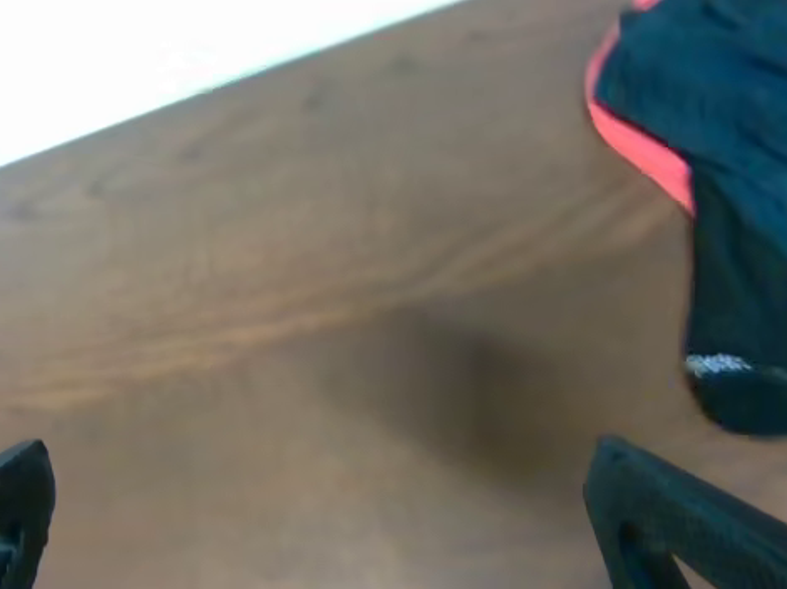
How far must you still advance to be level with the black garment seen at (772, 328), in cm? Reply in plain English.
The gripper's remaining advance to be level with the black garment seen at (772, 328) is 18.1 cm.
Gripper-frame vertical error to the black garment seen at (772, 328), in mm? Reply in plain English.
The up/down move of the end effector in its own frame that lines it up with the black garment seen at (772, 328) is 69 mm down.
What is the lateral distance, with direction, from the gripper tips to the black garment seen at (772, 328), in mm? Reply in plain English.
I need to move sideways to line up with the black garment seen at (772, 328), and the move is 243 mm right.
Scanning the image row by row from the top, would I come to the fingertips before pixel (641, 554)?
Yes.
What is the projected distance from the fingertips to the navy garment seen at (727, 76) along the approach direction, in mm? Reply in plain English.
Along where the gripper points, the separation between its tips and the navy garment seen at (727, 76) is 270 mm.
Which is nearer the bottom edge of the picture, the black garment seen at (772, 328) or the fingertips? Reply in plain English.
The fingertips are closer to the bottom edge than the black garment seen at (772, 328).
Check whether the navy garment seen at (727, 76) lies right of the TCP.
Yes.
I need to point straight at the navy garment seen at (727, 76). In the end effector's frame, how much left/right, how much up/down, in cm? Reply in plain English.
The alignment correction needed for the navy garment seen at (727, 76) in the gripper frame is 24.1 cm right and 5.2 cm up.
